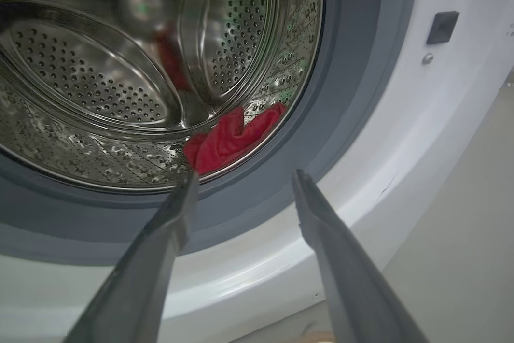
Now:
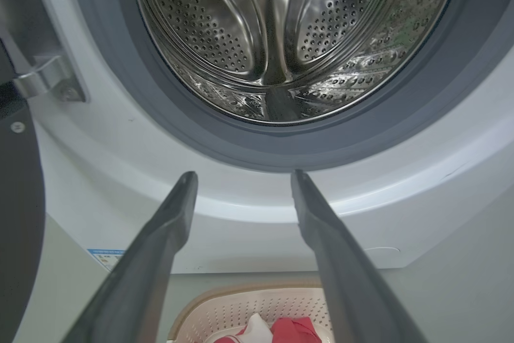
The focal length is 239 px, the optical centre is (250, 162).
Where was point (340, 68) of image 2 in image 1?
[257, 92]
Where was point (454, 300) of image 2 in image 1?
[436, 289]
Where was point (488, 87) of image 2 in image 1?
[389, 96]
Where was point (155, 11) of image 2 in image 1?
[36, 84]
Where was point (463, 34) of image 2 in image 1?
[344, 49]
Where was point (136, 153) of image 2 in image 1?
[8, 288]
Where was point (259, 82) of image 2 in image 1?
[182, 125]
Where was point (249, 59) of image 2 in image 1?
[162, 106]
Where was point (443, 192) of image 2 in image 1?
[385, 205]
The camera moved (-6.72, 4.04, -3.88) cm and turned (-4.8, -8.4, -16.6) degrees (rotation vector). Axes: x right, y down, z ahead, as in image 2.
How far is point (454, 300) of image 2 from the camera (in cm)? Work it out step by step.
Same point in image 1: (436, 289)
Lens distortion: too large to triangulate
Estimated depth ≈ 48.2 cm
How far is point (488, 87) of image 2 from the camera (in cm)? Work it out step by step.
Same point in image 1: (389, 96)
Lens distortion: too large to triangulate
Estimated depth ≈ 21.7 cm
